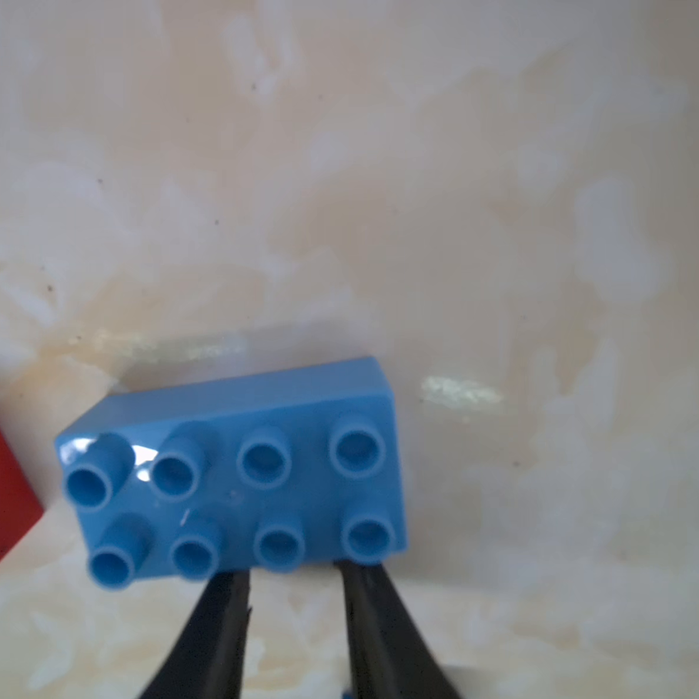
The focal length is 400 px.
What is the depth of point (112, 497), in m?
0.073
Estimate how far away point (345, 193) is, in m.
0.079
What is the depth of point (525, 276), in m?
0.082
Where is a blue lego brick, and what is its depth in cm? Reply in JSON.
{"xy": [234, 474], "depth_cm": 7.1}
